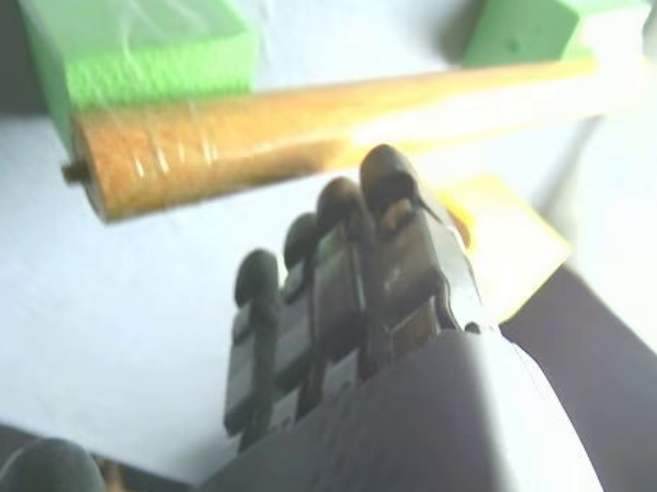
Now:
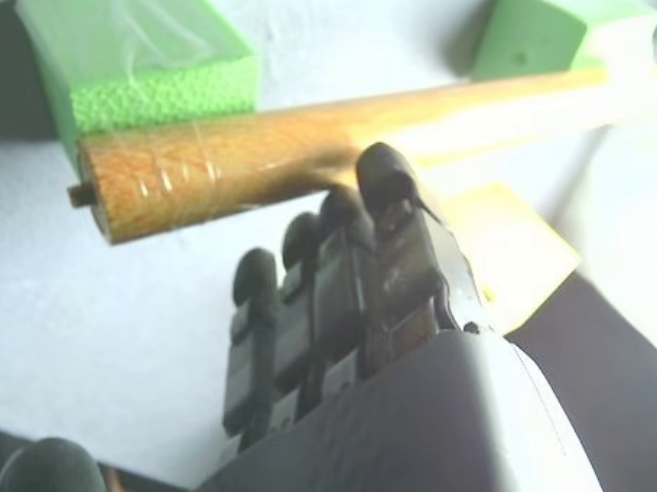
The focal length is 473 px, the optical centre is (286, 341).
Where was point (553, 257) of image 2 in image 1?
[543, 248]
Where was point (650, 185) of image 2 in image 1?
[639, 177]
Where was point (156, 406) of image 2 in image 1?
[149, 394]
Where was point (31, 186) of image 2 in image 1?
[23, 166]
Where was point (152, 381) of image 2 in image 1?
[144, 369]
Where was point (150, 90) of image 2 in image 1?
[146, 66]
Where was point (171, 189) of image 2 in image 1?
[167, 170]
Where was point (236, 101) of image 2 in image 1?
[231, 81]
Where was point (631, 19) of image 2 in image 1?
[622, 11]
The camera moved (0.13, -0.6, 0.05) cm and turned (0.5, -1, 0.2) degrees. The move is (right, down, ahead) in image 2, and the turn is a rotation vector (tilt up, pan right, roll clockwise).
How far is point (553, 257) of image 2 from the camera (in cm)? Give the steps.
In image 1: (543, 248)
Lens distortion: small
Without the rotation = (543, 248) rotated by (-0.5, 1, -0.2) degrees = (553, 250)
Disparity in y = 250 − 257 = -7 px, too small to triangulate
Depth ≈ 38.4 cm
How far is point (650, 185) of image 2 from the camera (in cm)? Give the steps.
In image 1: (639, 177)
Lens distortion: small
Without the rotation = (639, 177) rotated by (-0.5, 1, -0.2) degrees = (650, 178)
Disparity in y = 178 − 185 = -7 px, too small to triangulate
Depth ≈ 41.8 cm
